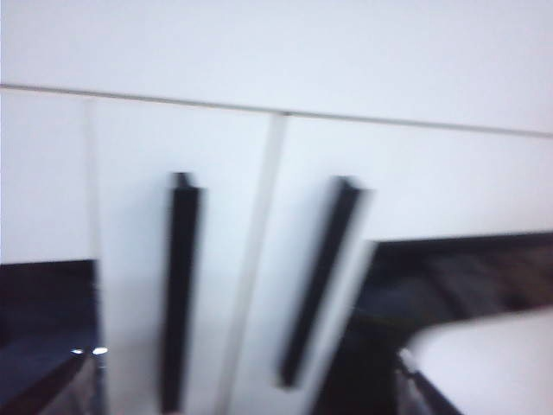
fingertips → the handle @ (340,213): 106 mm
